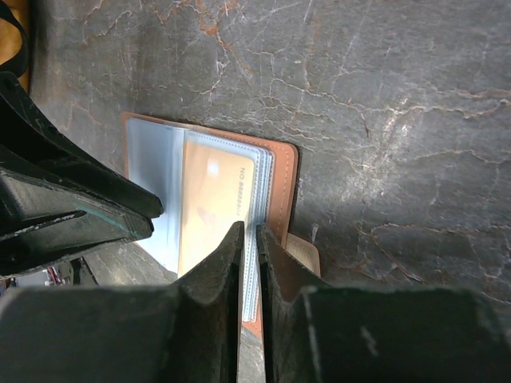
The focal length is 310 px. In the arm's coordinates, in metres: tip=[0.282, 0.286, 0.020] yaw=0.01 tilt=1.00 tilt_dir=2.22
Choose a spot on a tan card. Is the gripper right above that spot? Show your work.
Tan card: pixel (217, 175)
Going straight down, the gripper lands at: (265, 225)
Gap right in the picture ≈ -0.029 m
Gap up in the picture ≈ 0.024 m
Picture right, in the arm's axes = (cos(yaw), sin(yaw)) = (cos(0.01), sin(0.01)) = (1.000, 0.010)
Picture up, in the arm's axes = (-sin(yaw), cos(yaw)) = (-0.010, 1.000)
Move = gap right · picture right + gap up · picture up = -0.029 · (1.000, 0.010) + 0.024 · (-0.010, 1.000) = (-0.029, 0.024) m
Goal = tip + move = (0.282, 0.286) + (-0.029, 0.024) = (0.253, 0.310) m
Length of the move = √((-0.029)² + 0.024²) = 0.038 m
Lined up (within 0.02 m)? 0.038 ≥ 0.02, so no
